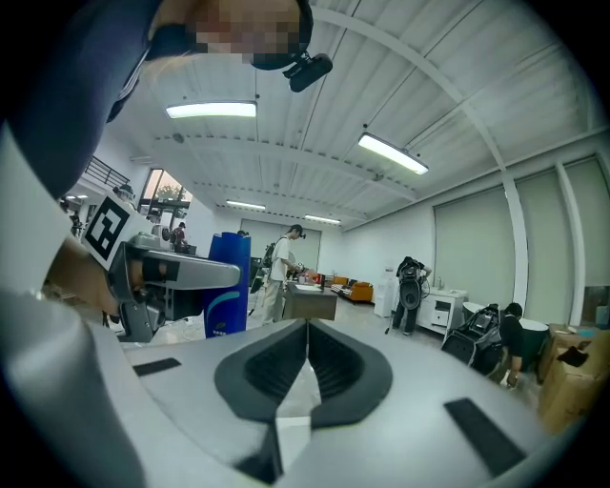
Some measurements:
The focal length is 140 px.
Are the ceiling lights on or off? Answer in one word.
On
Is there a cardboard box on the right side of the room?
Yes, there is a cardboard box on the right side.
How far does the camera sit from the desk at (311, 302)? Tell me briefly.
145 centimetres, roughly.
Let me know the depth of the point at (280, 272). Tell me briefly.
Roughly 206 centimetres.
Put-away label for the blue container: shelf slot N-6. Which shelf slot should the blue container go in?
The blue container should go in shelf slot N-6.
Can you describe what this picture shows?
A fisheye view from a gripper shows a large white room where several people are working, with a second gripper beside a blue object on the left.
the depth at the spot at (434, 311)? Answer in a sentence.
I'd say 184 centimetres.
